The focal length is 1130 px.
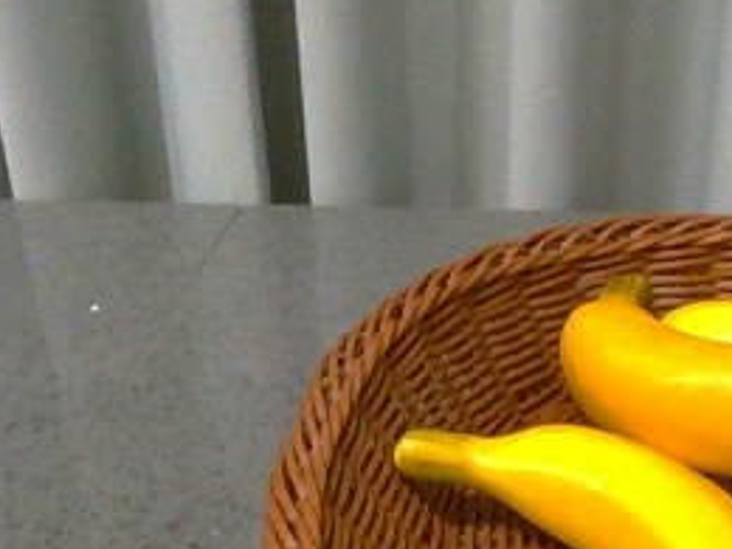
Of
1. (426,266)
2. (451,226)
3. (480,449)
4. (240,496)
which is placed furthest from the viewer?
(451,226)

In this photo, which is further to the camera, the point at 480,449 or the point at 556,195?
the point at 556,195

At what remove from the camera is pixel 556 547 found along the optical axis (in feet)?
1.13

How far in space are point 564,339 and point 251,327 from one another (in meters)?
0.18

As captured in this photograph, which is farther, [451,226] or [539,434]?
[451,226]

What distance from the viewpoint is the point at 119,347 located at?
50.3 cm

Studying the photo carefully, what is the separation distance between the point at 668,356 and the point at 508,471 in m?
0.06

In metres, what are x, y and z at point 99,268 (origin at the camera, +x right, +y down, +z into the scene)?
(-0.133, -0.002, 0.584)

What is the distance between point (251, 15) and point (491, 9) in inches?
5.12

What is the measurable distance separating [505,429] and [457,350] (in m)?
0.04

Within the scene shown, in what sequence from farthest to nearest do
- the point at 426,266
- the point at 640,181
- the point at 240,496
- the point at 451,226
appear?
the point at 640,181, the point at 451,226, the point at 426,266, the point at 240,496

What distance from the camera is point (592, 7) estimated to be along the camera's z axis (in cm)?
61.9

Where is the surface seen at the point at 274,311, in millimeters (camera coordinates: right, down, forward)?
(-42, 18, 531)

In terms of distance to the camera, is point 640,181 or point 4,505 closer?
point 4,505

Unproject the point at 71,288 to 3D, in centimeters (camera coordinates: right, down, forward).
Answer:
(-14.2, 0.8, 56.3)

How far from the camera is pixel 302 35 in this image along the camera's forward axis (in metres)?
0.63

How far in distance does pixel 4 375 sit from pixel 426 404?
201 mm

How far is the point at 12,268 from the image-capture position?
0.59m

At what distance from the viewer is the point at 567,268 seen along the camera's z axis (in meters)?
0.42

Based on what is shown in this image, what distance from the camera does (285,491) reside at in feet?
0.95

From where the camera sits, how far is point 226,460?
0.41m

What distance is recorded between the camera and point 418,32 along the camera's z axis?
2.113 ft

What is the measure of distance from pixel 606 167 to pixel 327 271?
0.20 metres
